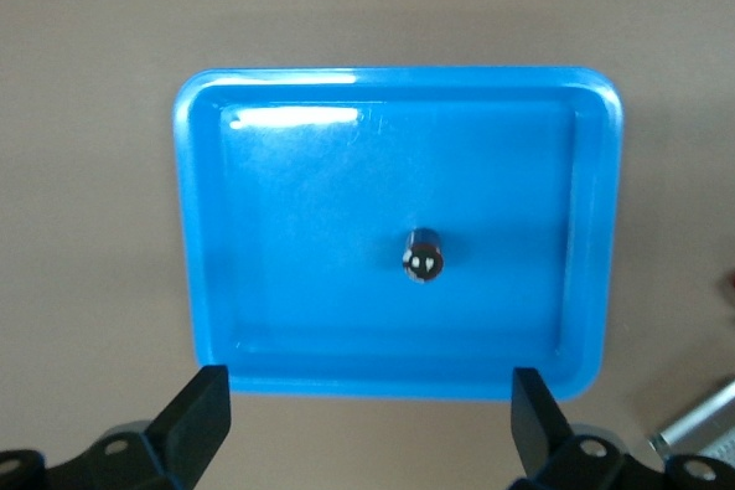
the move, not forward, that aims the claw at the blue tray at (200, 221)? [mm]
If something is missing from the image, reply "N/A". left by 148 and up by 36
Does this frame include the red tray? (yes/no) no
